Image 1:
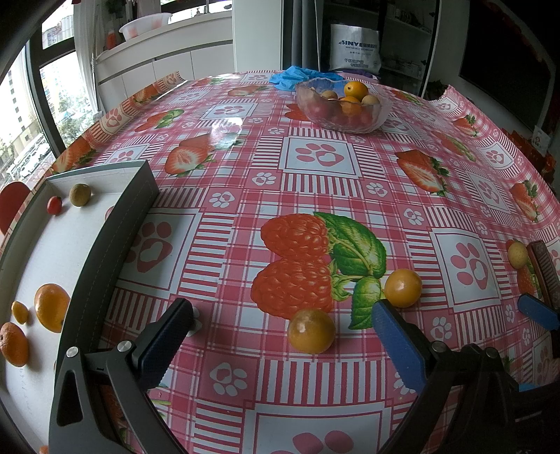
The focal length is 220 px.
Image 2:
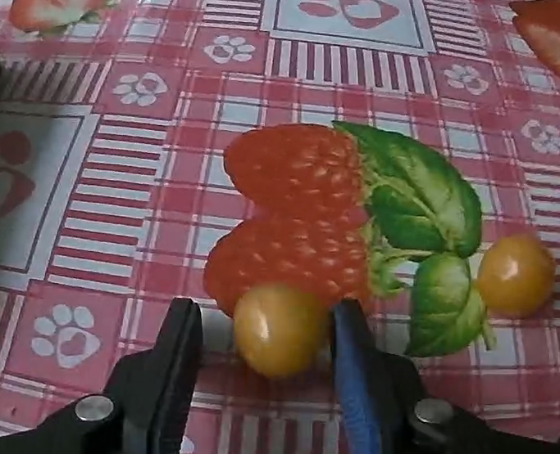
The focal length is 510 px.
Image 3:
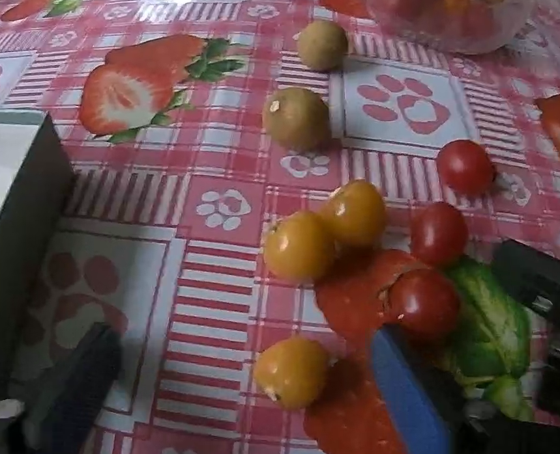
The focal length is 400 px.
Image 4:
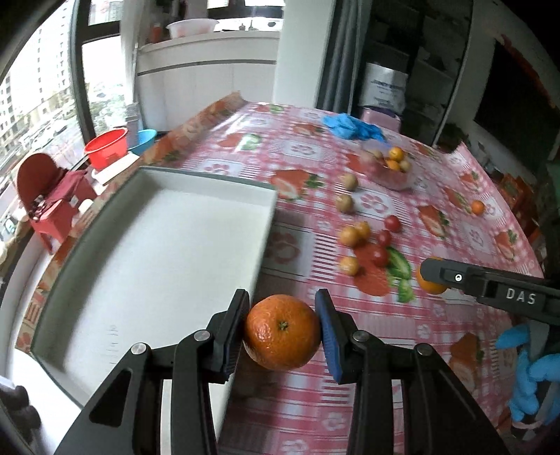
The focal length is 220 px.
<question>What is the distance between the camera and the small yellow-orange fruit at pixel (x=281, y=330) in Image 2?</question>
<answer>About 11.5 centimetres</answer>
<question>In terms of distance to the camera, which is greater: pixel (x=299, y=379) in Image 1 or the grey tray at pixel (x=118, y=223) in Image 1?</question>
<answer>The grey tray at pixel (x=118, y=223) in Image 1</answer>
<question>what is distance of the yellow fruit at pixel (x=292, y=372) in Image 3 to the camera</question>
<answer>About 10.2 centimetres</answer>
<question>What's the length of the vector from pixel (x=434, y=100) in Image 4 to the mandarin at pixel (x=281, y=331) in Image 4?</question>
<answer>About 203.4 centimetres</answer>
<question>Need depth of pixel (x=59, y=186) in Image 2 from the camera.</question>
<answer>About 15.0 centimetres</answer>
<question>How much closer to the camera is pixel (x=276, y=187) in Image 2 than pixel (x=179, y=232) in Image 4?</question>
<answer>7.4 centimetres</answer>
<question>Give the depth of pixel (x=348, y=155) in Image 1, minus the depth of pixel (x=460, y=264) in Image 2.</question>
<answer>5.6 centimetres</answer>
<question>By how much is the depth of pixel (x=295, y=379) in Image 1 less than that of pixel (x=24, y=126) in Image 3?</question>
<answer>3.5 centimetres</answer>
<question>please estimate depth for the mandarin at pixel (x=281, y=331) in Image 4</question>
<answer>About 9.0 centimetres</answer>
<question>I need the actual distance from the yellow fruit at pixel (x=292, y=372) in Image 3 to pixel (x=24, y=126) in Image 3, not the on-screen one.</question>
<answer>About 12.9 centimetres</answer>
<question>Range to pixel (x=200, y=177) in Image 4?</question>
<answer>About 25.6 centimetres</answer>
